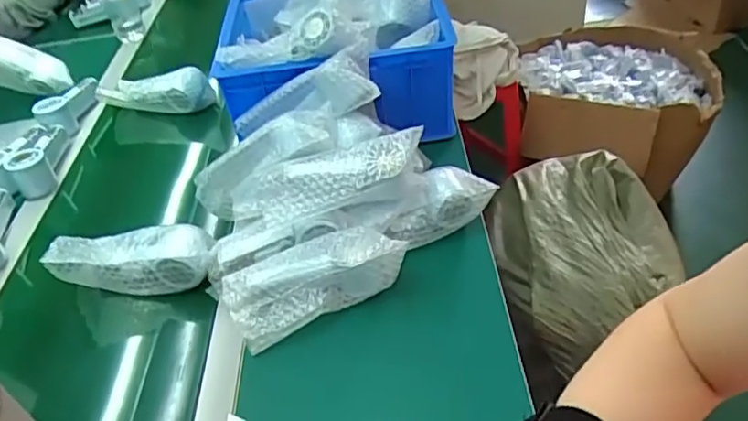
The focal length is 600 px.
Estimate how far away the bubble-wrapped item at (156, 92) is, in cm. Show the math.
Opposite edges: (99, 101), (208, 79)
Real size ~ 20.1 cm
Size in the image = sqrt((208 - 99)**2 + (101 - 79)**2) = 111 px
Distance from the camera = focal length * real size / size in the image = 600 * 20.1 / 111 = 108.6 cm
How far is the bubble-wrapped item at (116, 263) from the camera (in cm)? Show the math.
Opposite edges: (40, 260), (214, 240)
Real size ~ 22.1 cm
Size in the image = sqrt((214 - 40)**2 + (260 - 240)**2) = 175 px
Distance from the camera = focal length * real size / size in the image = 600 * 22.1 / 175 = 75.8 cm
